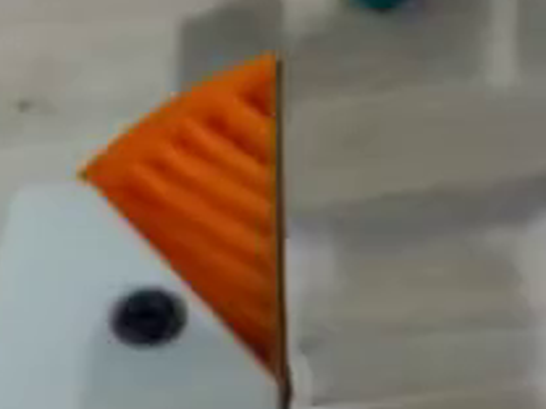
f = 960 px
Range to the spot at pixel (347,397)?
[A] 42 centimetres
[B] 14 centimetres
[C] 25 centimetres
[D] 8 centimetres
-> [A]
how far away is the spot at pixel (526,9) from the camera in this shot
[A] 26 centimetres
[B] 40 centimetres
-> [B]
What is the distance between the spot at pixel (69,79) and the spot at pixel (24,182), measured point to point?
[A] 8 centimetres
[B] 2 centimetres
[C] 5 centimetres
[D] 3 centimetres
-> [C]
